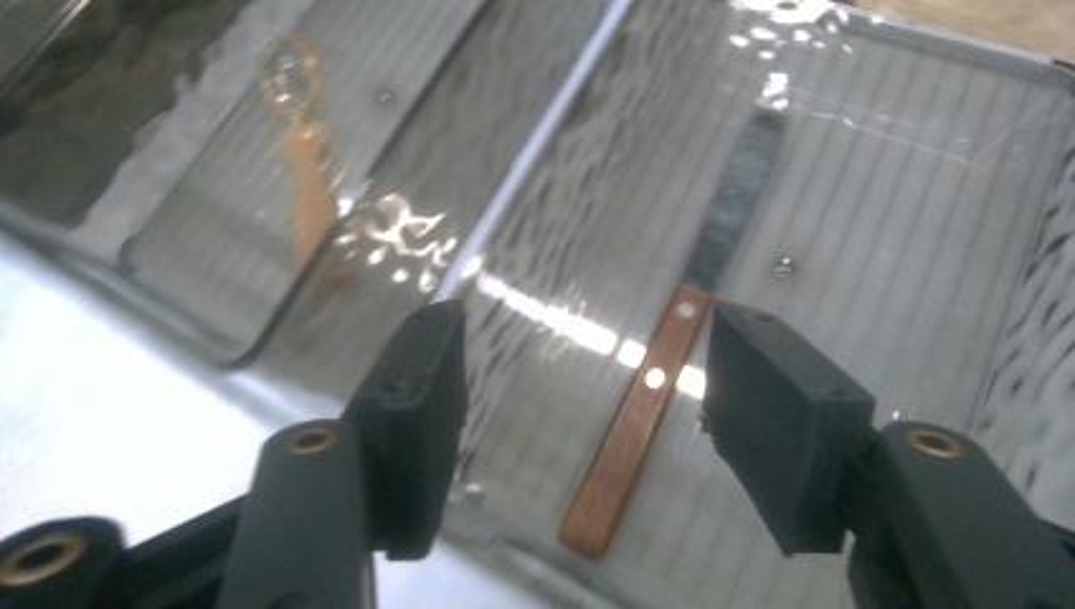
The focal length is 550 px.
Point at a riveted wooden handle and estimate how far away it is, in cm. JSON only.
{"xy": [592, 521], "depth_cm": 18.8}
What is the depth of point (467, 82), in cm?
18.0
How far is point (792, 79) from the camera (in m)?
0.235
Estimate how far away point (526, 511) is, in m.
0.195
